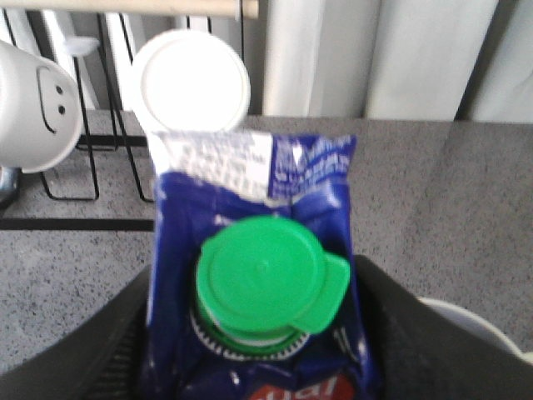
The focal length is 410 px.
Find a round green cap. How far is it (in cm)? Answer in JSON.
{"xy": [269, 283], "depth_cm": 8.0}
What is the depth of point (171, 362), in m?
0.083
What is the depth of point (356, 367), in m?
0.085
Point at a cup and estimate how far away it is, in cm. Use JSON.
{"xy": [42, 120], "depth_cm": 27.6}
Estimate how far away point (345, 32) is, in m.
0.468
